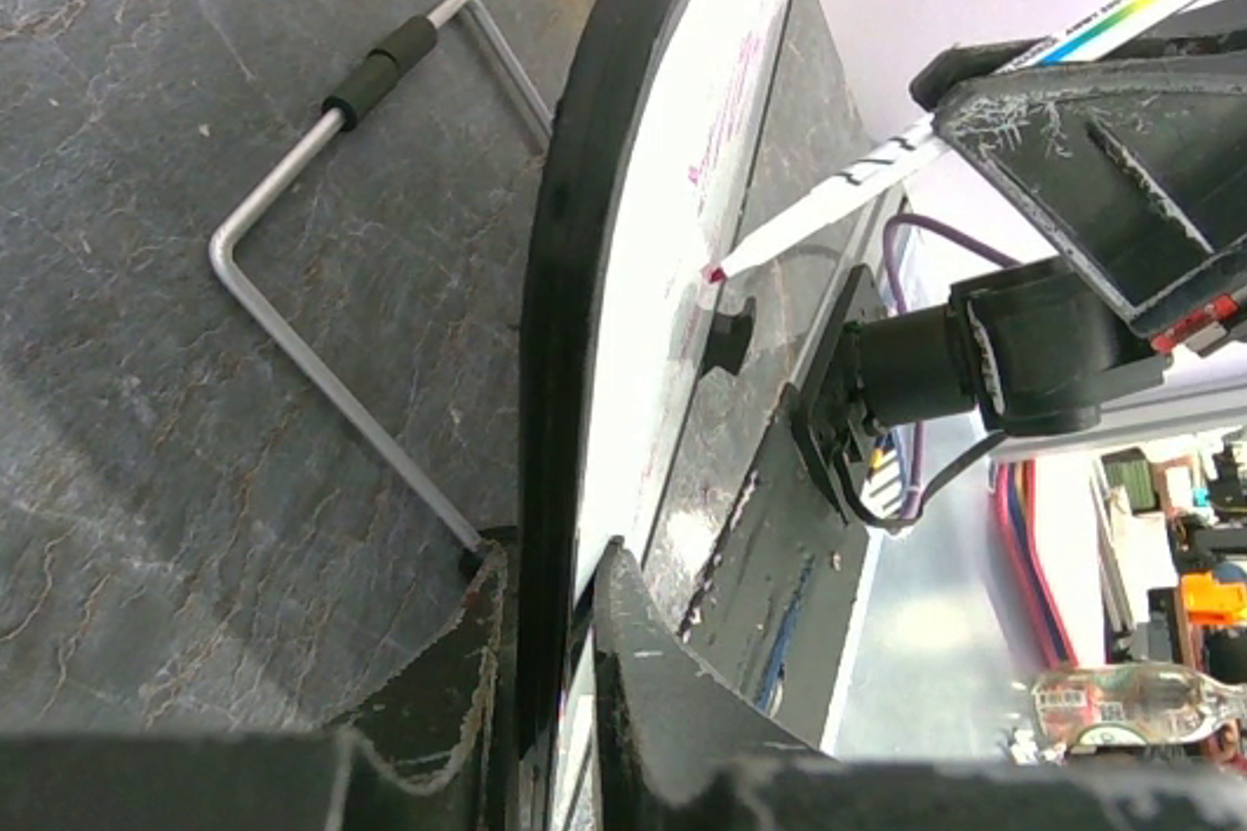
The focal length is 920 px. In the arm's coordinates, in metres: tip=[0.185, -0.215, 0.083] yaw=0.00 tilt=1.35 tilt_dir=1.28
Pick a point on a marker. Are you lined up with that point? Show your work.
Marker: at (1081, 41)
Going straight down, the gripper lands at: (261, 624)
Gap right in the image ≈ 0.091 m
Gap up in the image ≈ 0.127 m
Image right, in the arm's axes = (cos(yaw), sin(yaw)) = (cos(0.00), sin(0.00)) = (1.000, 0.000)
Image up, in the arm's axes = (-sin(yaw), cos(yaw)) = (0.000, 1.000)
Move = gap right × image right + gap up × image up = 0.091 × (1.000, 0.000) + 0.127 × (0.000, 1.000) = (0.091, 0.127) m
New position = tip + move = (0.185, -0.215) + (0.091, 0.127) = (0.276, -0.088) m
Distance to move = √(0.091² + 0.127²) = 0.156 m
Lined up (within 0.02 m)? 0.156 ≥ 0.02, so no
